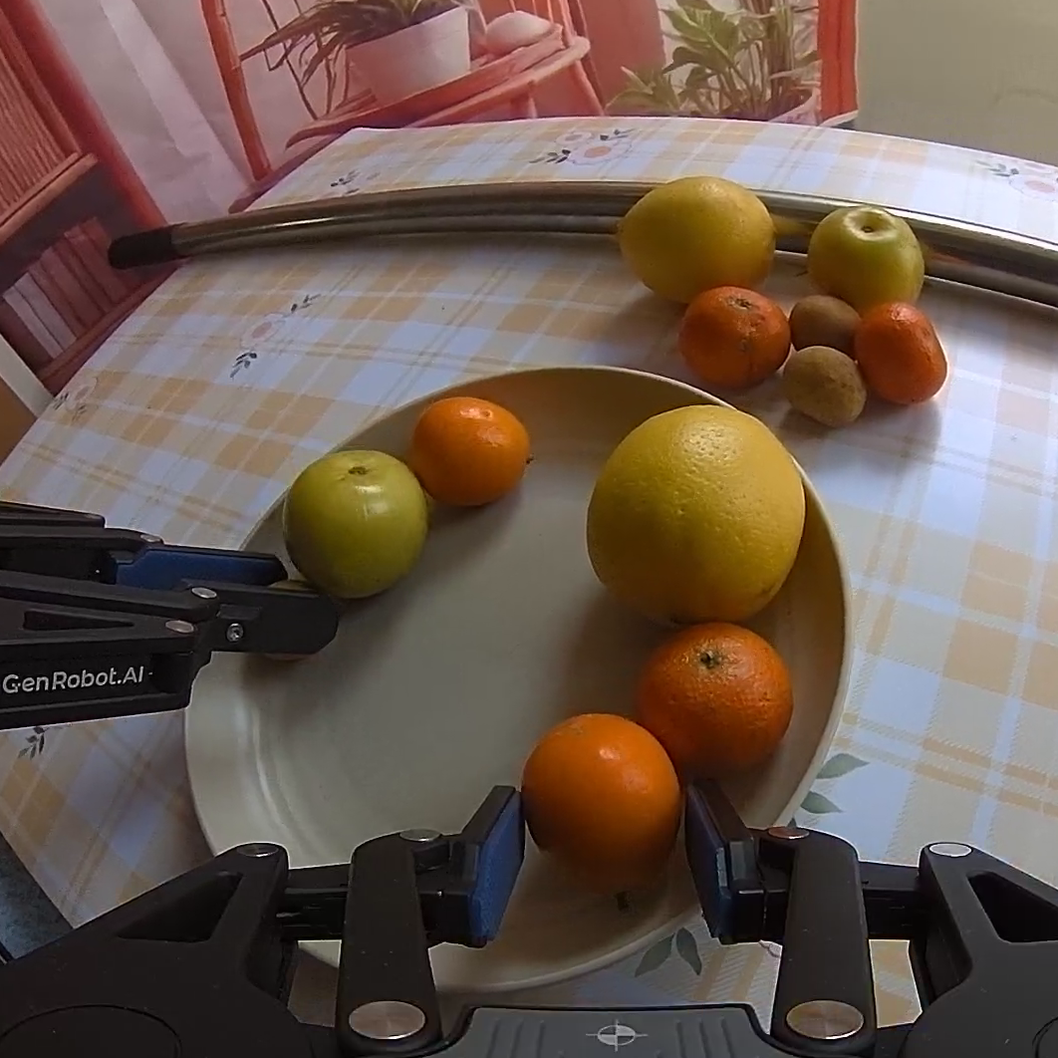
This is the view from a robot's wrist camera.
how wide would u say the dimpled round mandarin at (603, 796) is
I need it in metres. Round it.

Best guess: 0.03 m.

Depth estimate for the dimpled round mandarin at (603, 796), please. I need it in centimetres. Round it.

About 13 cm.

